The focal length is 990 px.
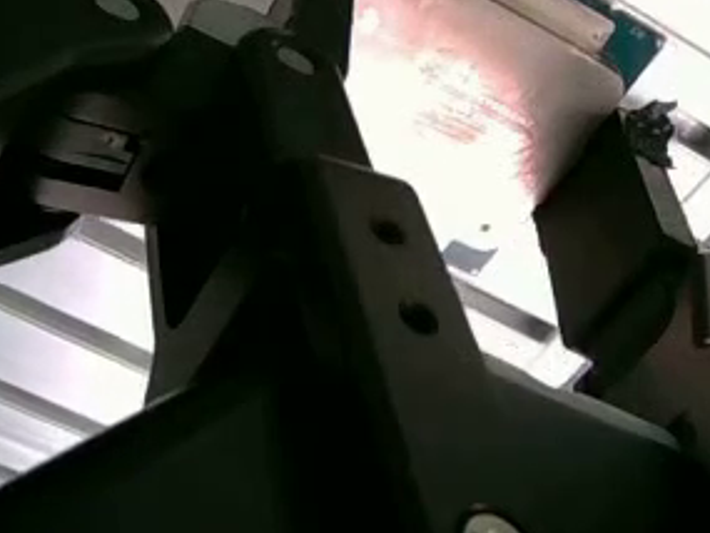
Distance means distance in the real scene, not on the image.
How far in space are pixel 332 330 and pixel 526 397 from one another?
0.065 feet

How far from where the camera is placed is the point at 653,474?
8.6 cm

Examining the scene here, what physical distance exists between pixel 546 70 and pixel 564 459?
7.4 cm

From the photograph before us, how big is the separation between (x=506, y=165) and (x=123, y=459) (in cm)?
9.6

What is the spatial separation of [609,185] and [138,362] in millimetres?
223

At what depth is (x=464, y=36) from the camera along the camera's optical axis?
136 mm

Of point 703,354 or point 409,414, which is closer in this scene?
point 409,414

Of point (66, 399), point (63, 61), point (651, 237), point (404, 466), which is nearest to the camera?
point (404, 466)

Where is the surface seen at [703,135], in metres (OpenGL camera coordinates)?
(0.095, 0.035, -0.264)

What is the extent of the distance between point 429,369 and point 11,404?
11.78 inches

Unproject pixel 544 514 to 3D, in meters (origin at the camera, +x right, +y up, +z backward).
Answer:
(0.013, -0.017, -0.069)

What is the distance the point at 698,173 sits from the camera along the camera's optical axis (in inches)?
10.59

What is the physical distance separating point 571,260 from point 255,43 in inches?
2.39

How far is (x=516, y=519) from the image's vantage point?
68 mm

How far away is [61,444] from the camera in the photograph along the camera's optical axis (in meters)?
0.354

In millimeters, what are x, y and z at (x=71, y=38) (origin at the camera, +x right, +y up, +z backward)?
(-28, 23, -98)

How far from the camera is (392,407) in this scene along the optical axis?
2.77 inches

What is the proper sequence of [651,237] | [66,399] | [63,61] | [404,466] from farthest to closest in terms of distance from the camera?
[66,399] → [651,237] → [63,61] → [404,466]

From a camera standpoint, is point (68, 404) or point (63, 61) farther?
point (68, 404)

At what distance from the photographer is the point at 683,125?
263 millimetres

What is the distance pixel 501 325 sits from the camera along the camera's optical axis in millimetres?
310

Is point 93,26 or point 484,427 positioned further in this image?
point 93,26

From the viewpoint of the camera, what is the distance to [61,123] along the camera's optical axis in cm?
10.2
